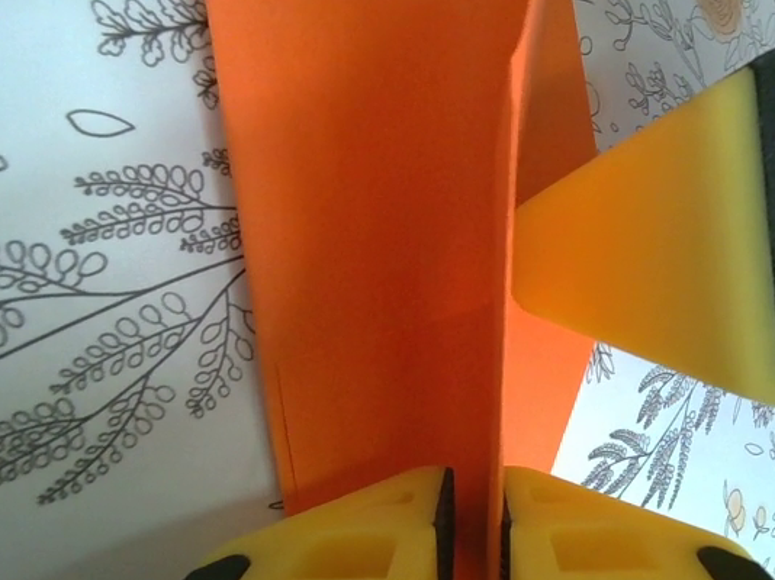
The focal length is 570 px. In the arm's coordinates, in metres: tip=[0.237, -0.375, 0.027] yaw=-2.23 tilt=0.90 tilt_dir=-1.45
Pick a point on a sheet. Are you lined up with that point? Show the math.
Sheet: pixel (372, 196)
Spot straight below the gripper: (462, 487)
Error right in the picture ≈ -0.015 m
Error up in the picture ≈ 0.049 m
Picture right, in the arm's axes = (cos(yaw), sin(yaw)) = (cos(-2.23), sin(-2.23)) = (-0.612, -0.790)
Picture up, in the arm's axes = (-sin(yaw), cos(yaw)) = (0.790, -0.612)
Move = error right × picture right + error up × picture up = -0.015 × (-0.612, -0.790) + 0.049 × (0.790, -0.612) = (0.048, -0.018) m
Target = tip + move = (0.237, -0.375) + (0.048, -0.018) = (0.285, -0.393) m
Length of the move = √(0.048² + (-0.018)²) = 0.051 m
Lined up (within 0.02 m)? 0.051 ≥ 0.02, so no
